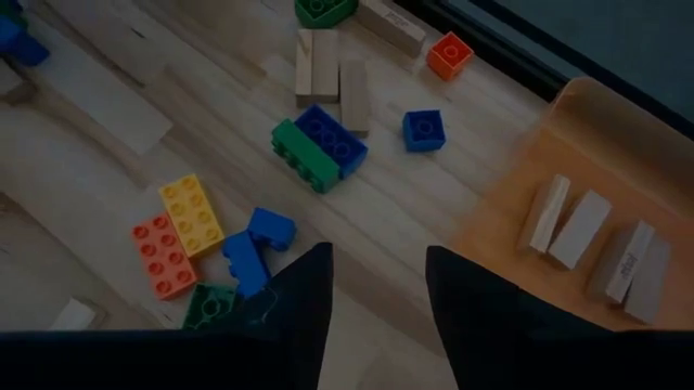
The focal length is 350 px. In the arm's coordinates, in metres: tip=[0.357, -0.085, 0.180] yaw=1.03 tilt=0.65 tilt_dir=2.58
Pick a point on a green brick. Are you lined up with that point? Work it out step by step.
Green brick: at (307, 158)
Going straight down, the gripper lands at: (359, 283)
Error right in the image ~ -0.044 m
Error up in the image ~ 0.098 m
Image right, in the arm's axes = (cos(yaw), sin(yaw)) = (cos(1.03), sin(1.03)) = (0.515, 0.857)
Image up, in the arm's axes = (-sin(yaw), cos(yaw)) = (-0.857, 0.515)
Move = error right * image right + error up * image up = -0.044 * (0.515, 0.857) + 0.098 * (-0.857, 0.515) = (-0.107, 0.013) m
New position = tip + move = (0.357, -0.085) + (-0.107, 0.013) = (0.250, -0.072) m
Length of the move = sqrt((-0.107)**2 + 0.013**2) = 0.108 m
Lined up (within 0.02 m)? 0.108 >= 0.02, so no
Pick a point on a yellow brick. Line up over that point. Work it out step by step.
Yellow brick: at (187, 204)
Going straight down, the gripper lands at: (359, 283)
Error right in the image ~ -0.140 m
Error up in the image ~ 0.060 m
Image right, in the arm's axes = (cos(yaw), sin(yaw)) = (cos(1.03), sin(1.03)) = (0.515, 0.857)
Image up, in the arm's axes = (-sin(yaw), cos(yaw)) = (-0.857, 0.515)
Move = error right * image right + error up * image up = -0.140 * (0.515, 0.857) + 0.060 * (-0.857, 0.515) = (-0.124, -0.089) m
New position = tip + move = (0.357, -0.085) + (-0.124, -0.089) = (0.233, -0.174) m
Length of the move = sqrt((-0.124)**2 + (-0.089)**2) = 0.153 m
Already lined up (within 0.02 m)? 0.153 >= 0.02, so no
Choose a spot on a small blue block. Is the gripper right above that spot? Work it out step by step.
Small blue block: at (423, 122)
Going straight down, the gripper lands at: (359, 283)
Error right in the image ~ 0.057 m
Error up in the image ~ 0.140 m
Image right, in the arm's axes = (cos(yaw), sin(yaw)) = (cos(1.03), sin(1.03)) = (0.515, 0.857)
Image up, in the arm's axes = (-sin(yaw), cos(yaw)) = (-0.857, 0.515)
Move = error right * image right + error up * image up = 0.057 * (0.515, 0.857) + 0.140 * (-0.857, 0.515) = (-0.091, 0.121) m
New position = tip + move = (0.357, -0.085) + (-0.091, 0.121) = (0.266, 0.036) m
Length of the move = sqrt((-0.091)**2 + 0.121**2) = 0.151 m
Lined up (within 0.02 m)? 0.151 >= 0.02, so no
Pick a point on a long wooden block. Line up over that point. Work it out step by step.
Long wooden block: at (569, 245)
Going straight down, the gripper lands at: (359, 283)
Error right in the image ~ 0.179 m
Error up in the image ~ 0.033 m
Image right, in the arm's axes = (cos(yaw), sin(yaw)) = (cos(1.03), sin(1.03)) = (0.515, 0.857)
Image up, in the arm's axes = (-sin(yaw), cos(yaw)) = (-0.857, 0.515)
Move = error right * image right + error up * image up = 0.179 * (0.515, 0.857) + 0.033 * (-0.857, 0.515) = (0.064, 0.170) m
New position = tip + move = (0.357, -0.085) + (0.064, 0.170) = (0.421, 0.085) m
Length of the move = sqrt(0.064**2 + 0.170**2) = 0.182 m
Already lined up (within 0.02 m)? 0.182 >= 0.02, so no
